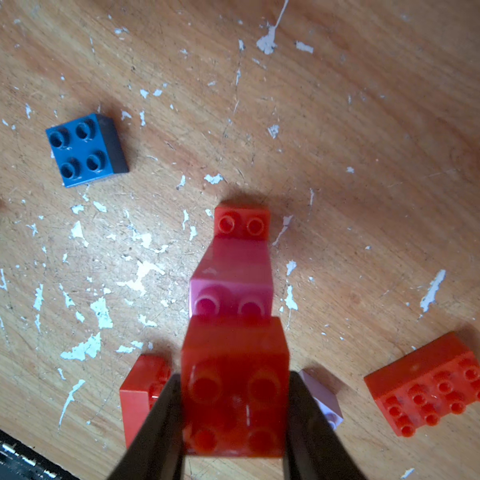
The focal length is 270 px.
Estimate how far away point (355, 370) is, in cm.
18.9
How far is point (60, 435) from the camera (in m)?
0.226
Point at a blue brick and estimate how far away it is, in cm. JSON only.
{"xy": [84, 141], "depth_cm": 15.0}
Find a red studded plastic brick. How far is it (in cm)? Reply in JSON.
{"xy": [425, 387], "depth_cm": 16.7}
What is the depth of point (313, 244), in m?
0.172
